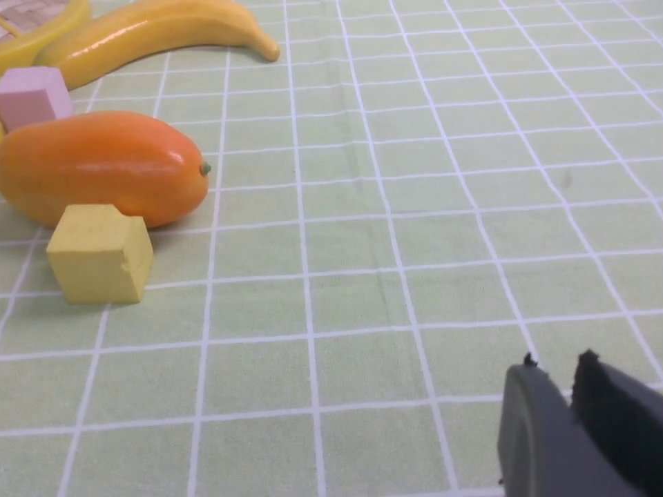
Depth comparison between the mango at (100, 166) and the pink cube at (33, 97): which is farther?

The pink cube

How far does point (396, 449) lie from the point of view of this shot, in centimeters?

25.2 cm

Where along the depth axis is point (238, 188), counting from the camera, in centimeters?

37.9 cm

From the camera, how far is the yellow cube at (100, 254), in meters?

0.290 m

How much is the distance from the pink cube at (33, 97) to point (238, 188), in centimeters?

15.3 cm

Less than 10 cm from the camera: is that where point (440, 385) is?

No

